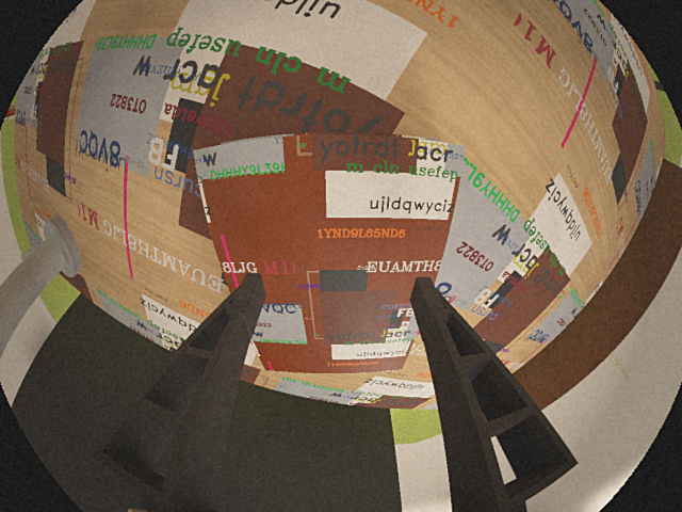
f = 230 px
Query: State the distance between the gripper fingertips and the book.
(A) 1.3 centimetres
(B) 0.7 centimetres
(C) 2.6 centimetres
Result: (C)
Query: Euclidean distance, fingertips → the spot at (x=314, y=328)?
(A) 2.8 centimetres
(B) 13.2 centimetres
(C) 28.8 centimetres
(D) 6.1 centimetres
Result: (D)
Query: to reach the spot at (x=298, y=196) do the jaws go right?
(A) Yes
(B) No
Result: (B)
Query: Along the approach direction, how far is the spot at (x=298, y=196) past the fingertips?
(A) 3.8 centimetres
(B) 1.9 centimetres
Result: (B)
